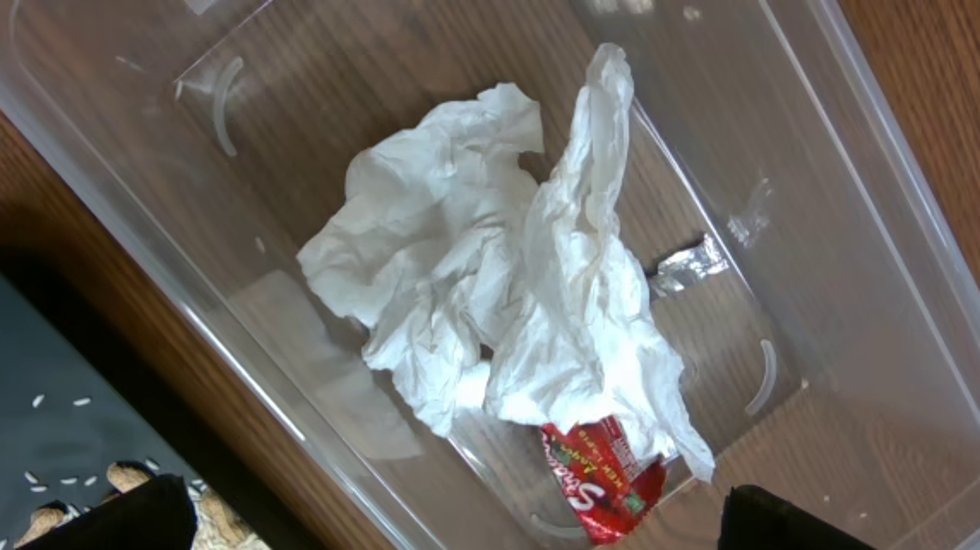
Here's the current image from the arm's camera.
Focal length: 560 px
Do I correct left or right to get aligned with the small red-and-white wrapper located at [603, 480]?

right

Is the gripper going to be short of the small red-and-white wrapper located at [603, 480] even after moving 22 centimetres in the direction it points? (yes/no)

No

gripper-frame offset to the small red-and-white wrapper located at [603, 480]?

Right 5.8 centimetres; down 8.6 centimetres; forward 9.8 centimetres

